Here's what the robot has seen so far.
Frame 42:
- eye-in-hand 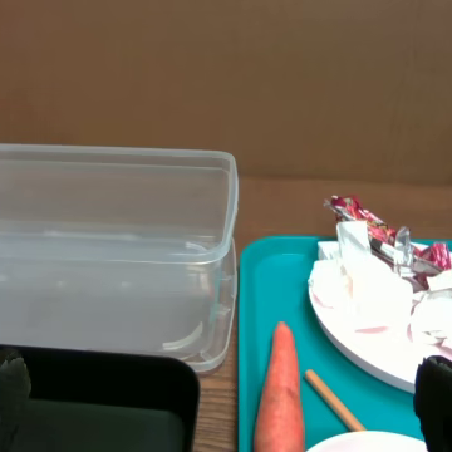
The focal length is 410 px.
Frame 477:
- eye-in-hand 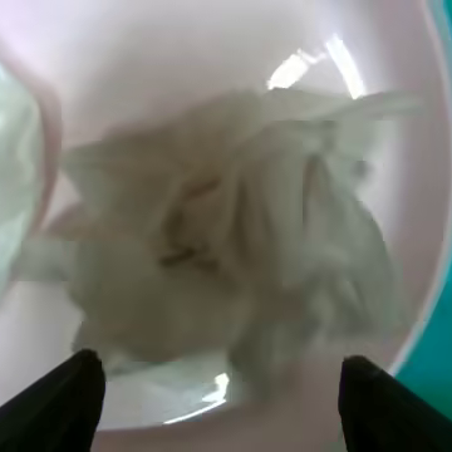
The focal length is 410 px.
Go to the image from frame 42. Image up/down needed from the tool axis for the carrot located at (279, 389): Down
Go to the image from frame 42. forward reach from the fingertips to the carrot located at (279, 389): 0.116 m
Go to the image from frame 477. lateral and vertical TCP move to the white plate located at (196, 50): 0.006 m left, then 0.067 m up
